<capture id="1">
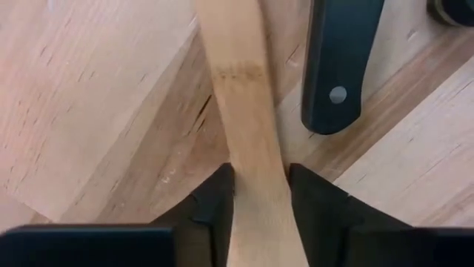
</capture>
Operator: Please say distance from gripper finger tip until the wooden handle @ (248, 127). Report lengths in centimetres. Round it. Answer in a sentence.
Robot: The gap between the jaw tips and the wooden handle @ (248, 127) is about 3 cm.
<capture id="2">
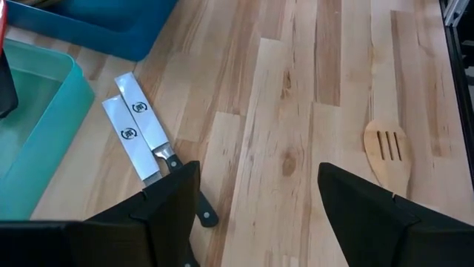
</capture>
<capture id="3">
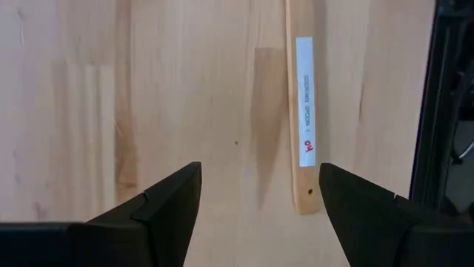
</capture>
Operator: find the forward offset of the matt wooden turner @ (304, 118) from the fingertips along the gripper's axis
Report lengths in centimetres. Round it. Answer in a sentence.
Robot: The approach-axis offset between the TCP and the matt wooden turner @ (304, 118) is 7 cm.
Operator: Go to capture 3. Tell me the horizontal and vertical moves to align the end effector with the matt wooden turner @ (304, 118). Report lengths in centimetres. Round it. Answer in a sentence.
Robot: To point right at the matt wooden turner @ (304, 118), I need to shift 4 cm right and 1 cm up.
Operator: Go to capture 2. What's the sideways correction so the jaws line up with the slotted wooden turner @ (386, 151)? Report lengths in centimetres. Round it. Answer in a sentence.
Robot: To be in line with the slotted wooden turner @ (386, 151), the fingertips should slide 19 cm right.
